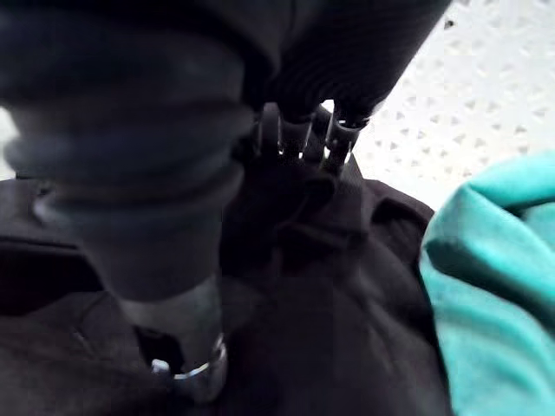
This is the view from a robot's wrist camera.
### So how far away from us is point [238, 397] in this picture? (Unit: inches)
3.6 inches or so.

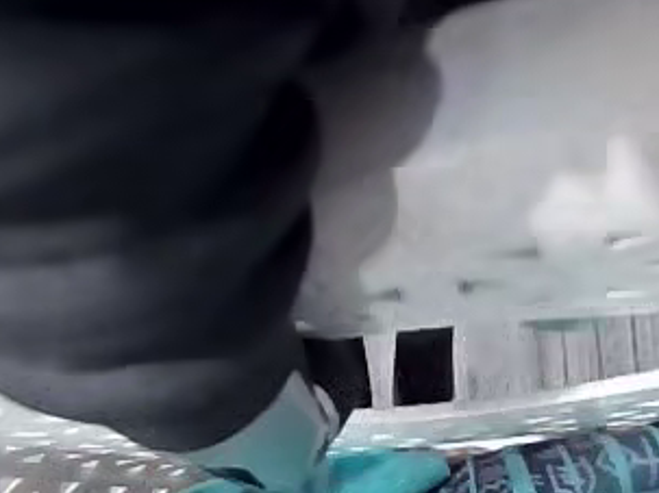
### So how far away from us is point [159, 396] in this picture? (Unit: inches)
2.8 inches or so.

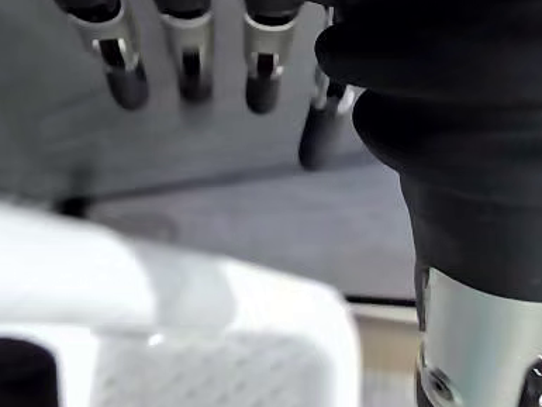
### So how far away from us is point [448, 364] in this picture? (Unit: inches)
3.7 inches or so.

